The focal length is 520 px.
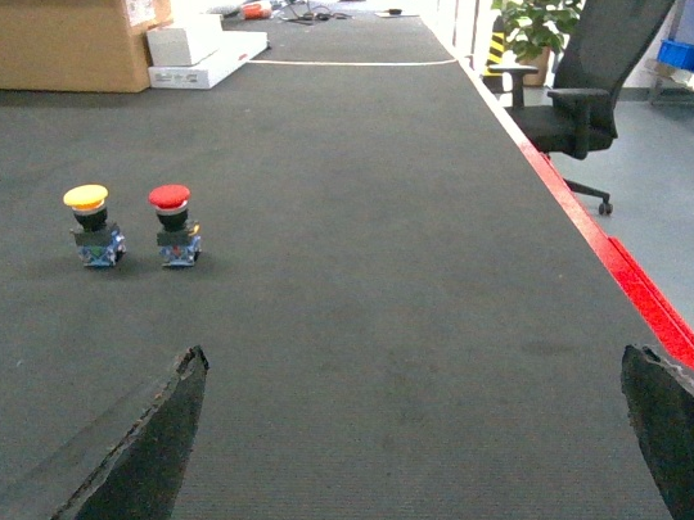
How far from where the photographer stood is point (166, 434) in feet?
0.278

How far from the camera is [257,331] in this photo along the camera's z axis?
0.444 m

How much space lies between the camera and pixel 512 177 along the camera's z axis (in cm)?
74.5

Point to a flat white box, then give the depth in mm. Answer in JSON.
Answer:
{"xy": [203, 49], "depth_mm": 1208}

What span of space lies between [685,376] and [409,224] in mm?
536

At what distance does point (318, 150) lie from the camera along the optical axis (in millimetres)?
833

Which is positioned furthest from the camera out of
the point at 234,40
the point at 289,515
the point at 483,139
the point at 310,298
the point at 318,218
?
the point at 234,40

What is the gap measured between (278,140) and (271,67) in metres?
0.582

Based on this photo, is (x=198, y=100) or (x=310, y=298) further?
(x=198, y=100)

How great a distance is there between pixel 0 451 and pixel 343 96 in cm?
92.3

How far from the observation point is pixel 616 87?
1979 mm

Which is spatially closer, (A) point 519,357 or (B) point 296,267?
(A) point 519,357

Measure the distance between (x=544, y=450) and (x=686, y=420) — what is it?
28.7 centimetres

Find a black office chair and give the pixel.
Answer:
(594, 55)

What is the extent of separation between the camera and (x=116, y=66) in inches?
43.27

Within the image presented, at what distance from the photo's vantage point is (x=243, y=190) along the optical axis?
0.700 m

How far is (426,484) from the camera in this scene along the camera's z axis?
32.2cm

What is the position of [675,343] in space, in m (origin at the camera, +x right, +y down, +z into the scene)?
(0.278, 0.071, 0.427)

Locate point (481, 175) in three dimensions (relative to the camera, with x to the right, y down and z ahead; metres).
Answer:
(0.197, -0.124, 0.749)
